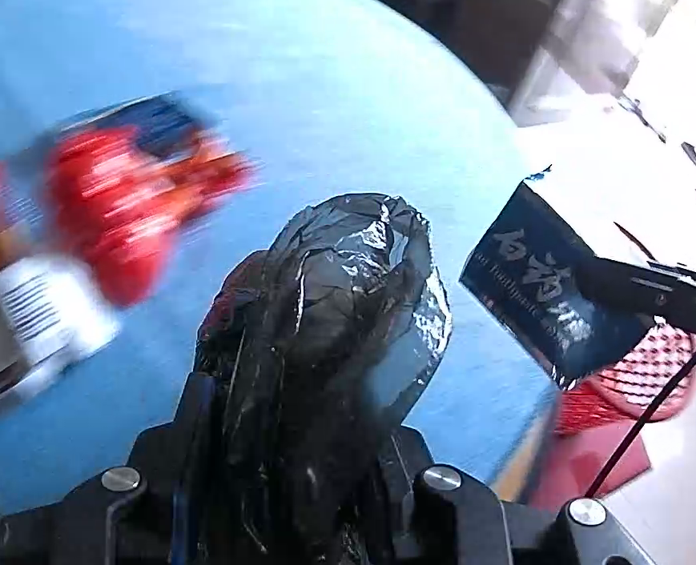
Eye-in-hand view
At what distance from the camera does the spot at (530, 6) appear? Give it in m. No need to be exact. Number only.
1.63
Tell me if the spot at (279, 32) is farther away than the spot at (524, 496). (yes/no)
yes
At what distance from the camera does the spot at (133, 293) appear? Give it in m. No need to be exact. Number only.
0.21
